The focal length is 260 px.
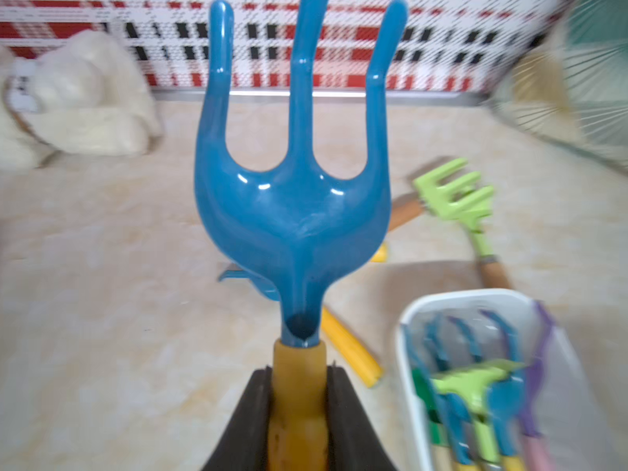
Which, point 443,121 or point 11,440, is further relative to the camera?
point 443,121

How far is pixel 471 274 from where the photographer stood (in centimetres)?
36.0

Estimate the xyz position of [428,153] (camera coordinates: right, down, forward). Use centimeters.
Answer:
(18.1, -12.3, 43.5)

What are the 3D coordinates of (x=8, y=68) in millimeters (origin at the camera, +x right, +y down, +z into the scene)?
(-376, -193, 297)

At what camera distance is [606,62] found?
0.360m

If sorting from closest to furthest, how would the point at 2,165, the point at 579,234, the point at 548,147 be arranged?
the point at 2,165
the point at 579,234
the point at 548,147

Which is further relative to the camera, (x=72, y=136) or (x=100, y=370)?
(x=72, y=136)

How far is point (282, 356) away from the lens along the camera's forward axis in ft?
0.264

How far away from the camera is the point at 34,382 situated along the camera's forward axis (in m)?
0.255

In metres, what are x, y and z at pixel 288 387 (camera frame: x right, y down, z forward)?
(-0.008, 0.042, 0.078)

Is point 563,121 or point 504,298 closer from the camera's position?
point 504,298

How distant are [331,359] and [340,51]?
456 mm

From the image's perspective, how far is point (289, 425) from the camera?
2.97 inches

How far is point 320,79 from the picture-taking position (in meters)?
0.495

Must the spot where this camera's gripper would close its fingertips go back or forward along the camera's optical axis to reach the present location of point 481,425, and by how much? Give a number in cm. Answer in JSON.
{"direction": "forward", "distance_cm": 15.0}

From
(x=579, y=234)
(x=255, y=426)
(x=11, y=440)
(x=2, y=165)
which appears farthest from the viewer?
(x=579, y=234)

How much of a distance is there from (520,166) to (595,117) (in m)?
0.095

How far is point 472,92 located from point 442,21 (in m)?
0.153

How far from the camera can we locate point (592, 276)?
14.90 inches

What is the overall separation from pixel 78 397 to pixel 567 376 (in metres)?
0.478

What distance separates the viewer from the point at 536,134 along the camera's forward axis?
1.526ft

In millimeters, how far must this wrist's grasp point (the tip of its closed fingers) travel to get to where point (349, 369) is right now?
225

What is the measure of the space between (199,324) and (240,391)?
81 millimetres

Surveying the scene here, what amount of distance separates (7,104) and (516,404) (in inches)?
24.60

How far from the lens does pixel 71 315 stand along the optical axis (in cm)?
28.3

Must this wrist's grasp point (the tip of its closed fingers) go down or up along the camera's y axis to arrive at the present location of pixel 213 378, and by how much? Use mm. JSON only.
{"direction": "down", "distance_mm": 94}

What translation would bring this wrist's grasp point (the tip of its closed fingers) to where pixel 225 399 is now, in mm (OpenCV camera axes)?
(-87, 110, 176)
